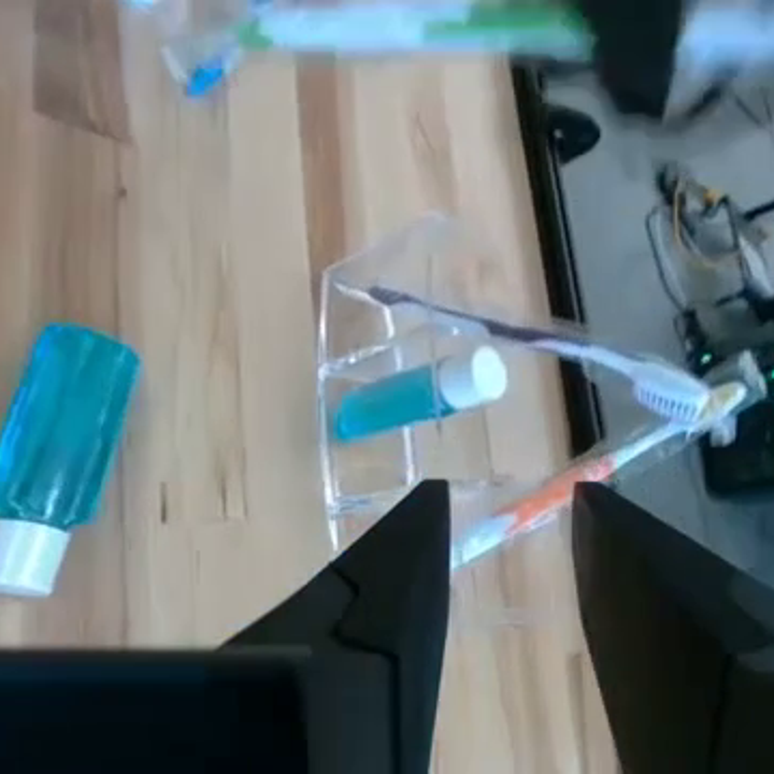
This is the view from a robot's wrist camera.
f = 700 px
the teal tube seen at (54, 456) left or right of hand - Left
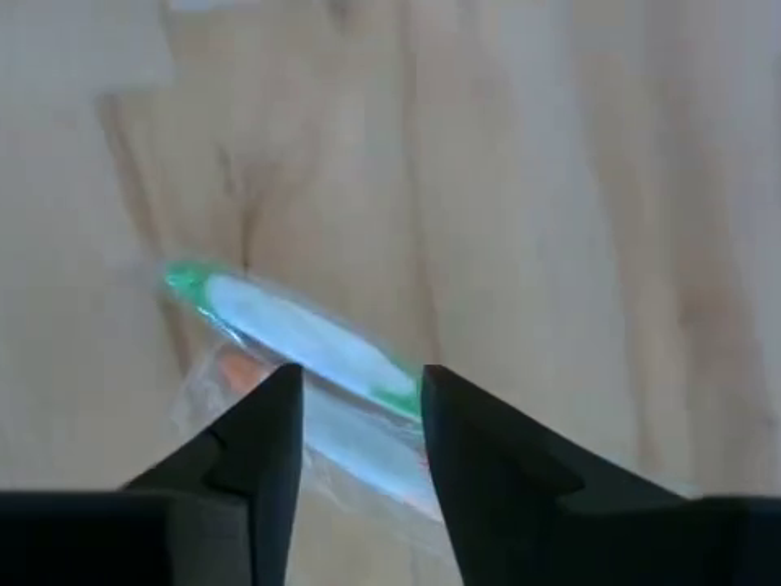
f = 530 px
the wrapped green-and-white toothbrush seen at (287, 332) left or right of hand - Left
